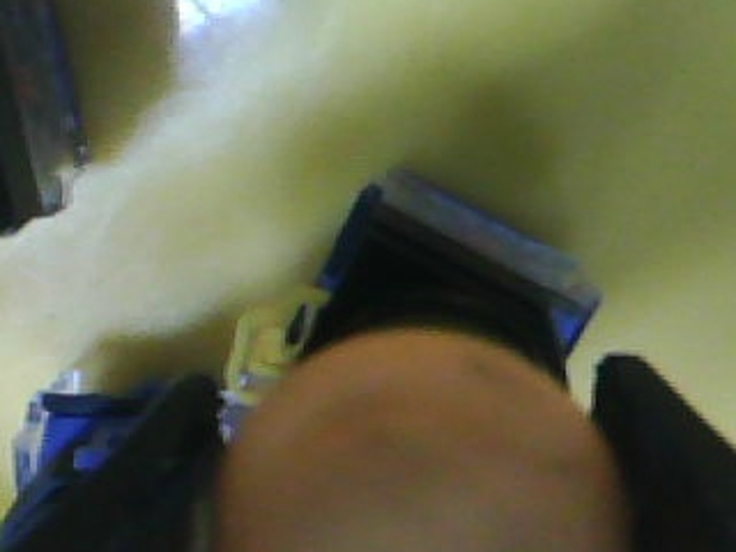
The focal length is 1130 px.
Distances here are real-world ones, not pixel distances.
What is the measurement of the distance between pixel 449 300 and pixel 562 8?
4.9 cm

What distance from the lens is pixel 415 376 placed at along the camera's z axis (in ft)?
0.32

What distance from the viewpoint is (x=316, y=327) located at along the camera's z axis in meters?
0.15

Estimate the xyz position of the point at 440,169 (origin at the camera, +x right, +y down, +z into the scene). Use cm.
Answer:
(1.1, -1.7, 17.5)

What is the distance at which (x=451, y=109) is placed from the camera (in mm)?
172

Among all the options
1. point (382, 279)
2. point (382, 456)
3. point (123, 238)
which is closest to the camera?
point (382, 456)

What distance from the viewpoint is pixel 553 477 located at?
9.7 centimetres

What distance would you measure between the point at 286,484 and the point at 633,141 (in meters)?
0.10

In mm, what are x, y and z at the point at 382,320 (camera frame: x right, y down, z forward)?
(2, 6, 146)

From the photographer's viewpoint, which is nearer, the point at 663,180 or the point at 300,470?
the point at 300,470

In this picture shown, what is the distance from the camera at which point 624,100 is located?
171 millimetres

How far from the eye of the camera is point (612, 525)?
0.10 metres

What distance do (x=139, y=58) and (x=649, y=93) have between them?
0.256ft

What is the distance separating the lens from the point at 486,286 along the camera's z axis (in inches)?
6.22

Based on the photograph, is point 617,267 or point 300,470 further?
point 617,267

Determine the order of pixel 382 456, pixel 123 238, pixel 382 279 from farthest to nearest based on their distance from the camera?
1. pixel 123 238
2. pixel 382 279
3. pixel 382 456

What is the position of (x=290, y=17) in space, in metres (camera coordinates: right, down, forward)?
(-0.012, -0.039, 0.168)

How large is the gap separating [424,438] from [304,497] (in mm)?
11

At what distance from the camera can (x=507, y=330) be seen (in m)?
0.14

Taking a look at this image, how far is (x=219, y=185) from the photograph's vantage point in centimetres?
17.7

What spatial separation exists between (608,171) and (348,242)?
4.3cm

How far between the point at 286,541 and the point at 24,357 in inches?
4.00

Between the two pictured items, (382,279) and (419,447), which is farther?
(382,279)
